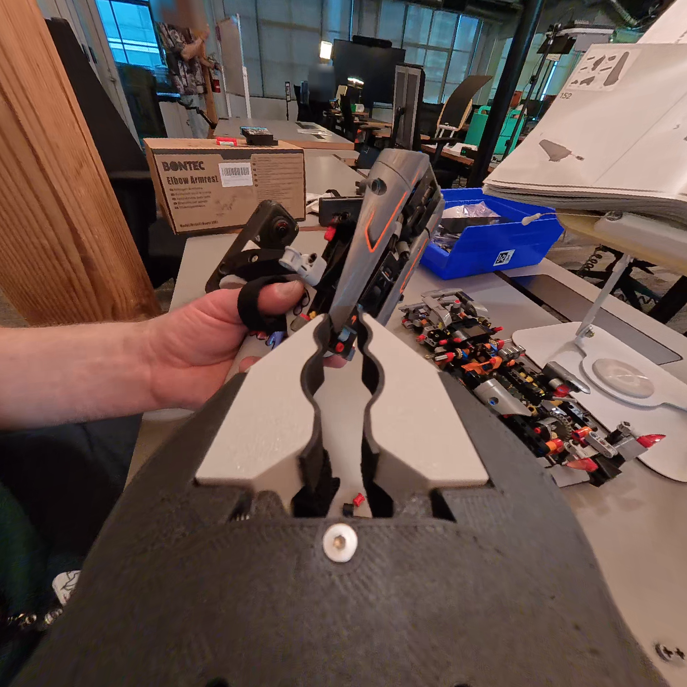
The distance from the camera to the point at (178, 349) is twenty-one centimetres.
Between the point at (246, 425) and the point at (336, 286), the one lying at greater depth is the point at (336, 286).
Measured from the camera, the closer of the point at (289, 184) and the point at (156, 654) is the point at (156, 654).
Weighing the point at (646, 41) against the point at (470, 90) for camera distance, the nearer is the point at (646, 41).
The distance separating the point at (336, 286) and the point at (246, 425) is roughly ten centimetres.
